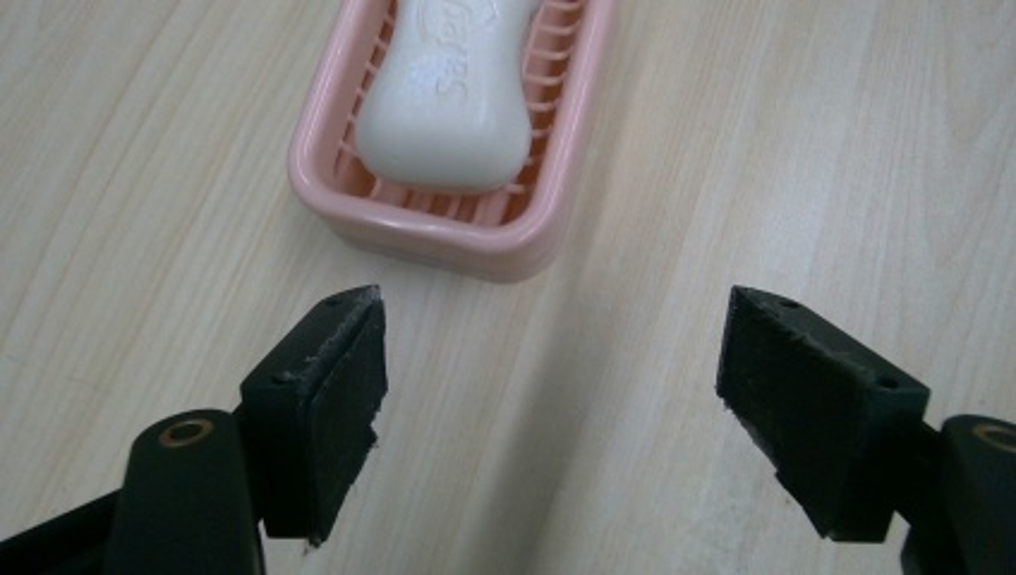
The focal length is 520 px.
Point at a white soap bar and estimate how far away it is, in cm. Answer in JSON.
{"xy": [442, 123], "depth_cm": 13.9}
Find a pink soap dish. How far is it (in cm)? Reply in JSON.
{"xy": [492, 233], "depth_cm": 14.8}
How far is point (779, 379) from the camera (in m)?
0.08
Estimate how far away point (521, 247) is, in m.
0.15
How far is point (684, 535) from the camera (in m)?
0.16
